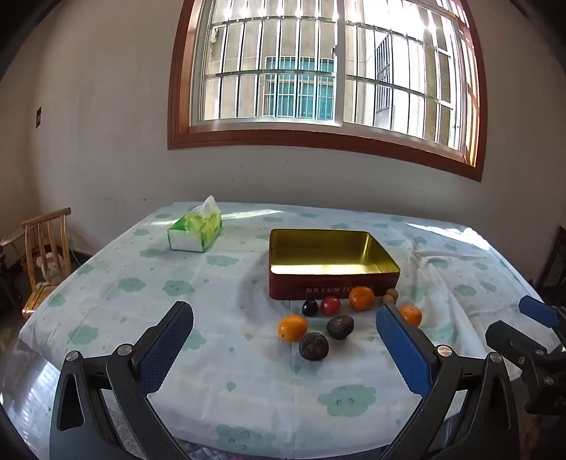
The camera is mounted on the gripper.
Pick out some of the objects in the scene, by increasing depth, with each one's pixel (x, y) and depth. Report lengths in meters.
- dark brown round fruit: [313, 346], 0.246 m
- orange fruit: [291, 328], 0.271 m
- dark brown round fruit: [339, 327], 0.276 m
- orange fruit: [413, 315], 0.278 m
- red tomato: [330, 305], 0.324 m
- orange fruit: [361, 298], 0.328 m
- red metal tin box: [304, 264], 0.463 m
- green tissue pack: [196, 231], 0.478 m

